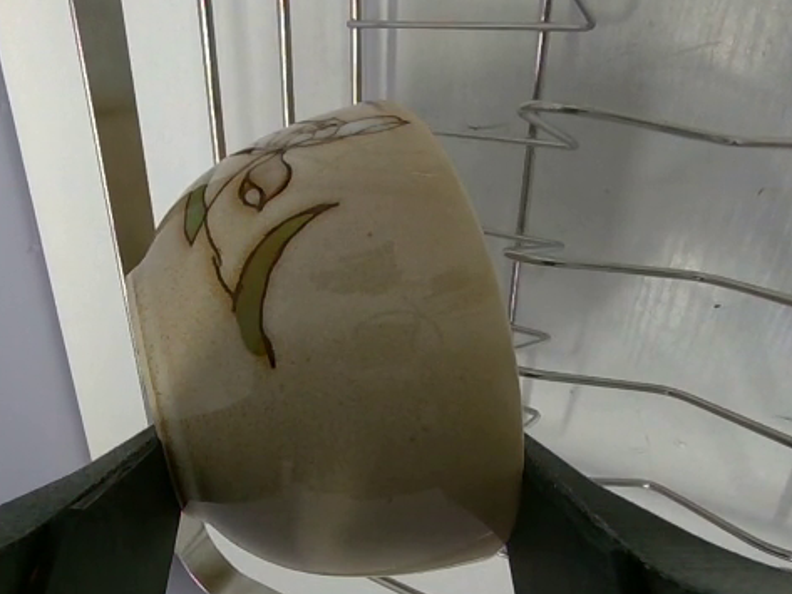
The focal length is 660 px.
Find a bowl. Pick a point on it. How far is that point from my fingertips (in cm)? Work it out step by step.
Where the fingertips would meet: at (348, 443), depth ≈ 14.9 cm
Bowl: at (322, 332), depth ≈ 11.0 cm
Ahead = object depth − fingertip depth = 11.0 − 14.9 = -3.9 cm
Right of the fingertips ≈ -0.3 cm
Down from the fingertips ≈ -2.3 cm
Straight-line distance = √(ahead² + right² + down²) = √((-3.9)² + (-0.3)² + (-2.3)²) = 4.5 cm
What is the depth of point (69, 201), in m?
0.35
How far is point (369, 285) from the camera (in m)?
0.11
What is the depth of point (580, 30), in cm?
19.7
